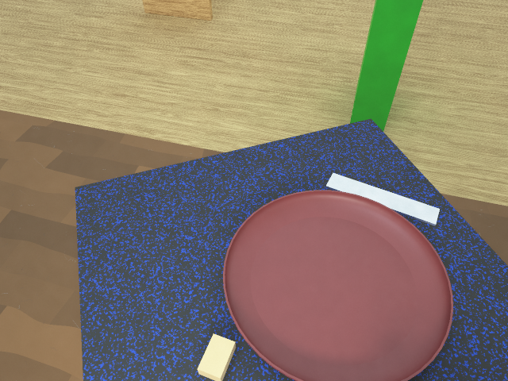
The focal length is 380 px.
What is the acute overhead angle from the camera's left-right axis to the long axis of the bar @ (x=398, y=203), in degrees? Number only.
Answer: 28
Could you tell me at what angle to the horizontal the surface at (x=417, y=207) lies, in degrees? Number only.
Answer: 0
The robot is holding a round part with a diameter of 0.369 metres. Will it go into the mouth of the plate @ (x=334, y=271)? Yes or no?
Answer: no
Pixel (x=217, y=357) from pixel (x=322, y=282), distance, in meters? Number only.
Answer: 0.132
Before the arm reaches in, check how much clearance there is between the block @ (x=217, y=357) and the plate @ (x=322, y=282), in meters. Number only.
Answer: 0.008
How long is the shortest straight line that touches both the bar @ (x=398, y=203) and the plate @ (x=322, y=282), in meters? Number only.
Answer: 0.018
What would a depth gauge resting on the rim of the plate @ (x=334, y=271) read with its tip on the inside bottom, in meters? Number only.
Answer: 0.018
